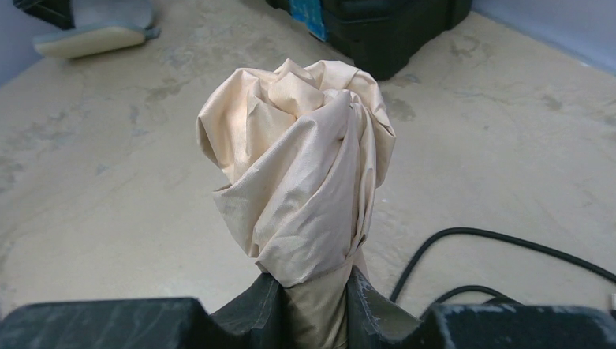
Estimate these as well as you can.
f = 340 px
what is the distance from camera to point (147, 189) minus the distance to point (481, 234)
~12.7 centimetres

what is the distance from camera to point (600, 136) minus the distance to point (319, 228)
~23.5 centimetres

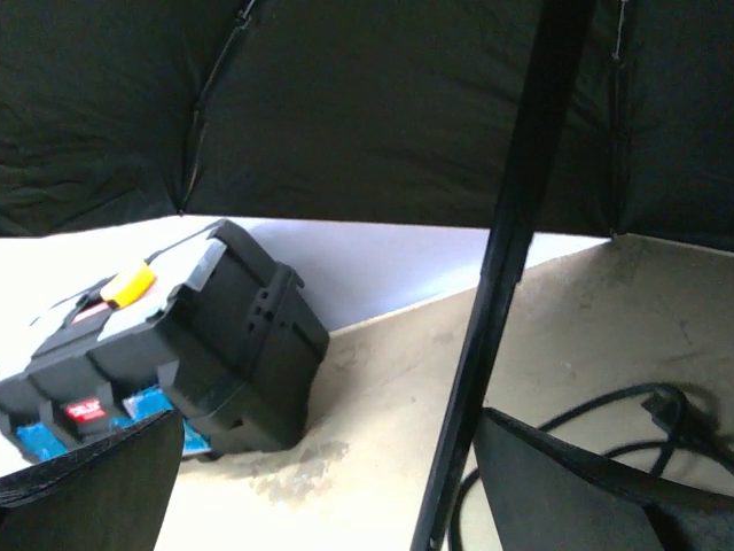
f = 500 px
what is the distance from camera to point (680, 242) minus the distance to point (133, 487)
~36.9 centimetres

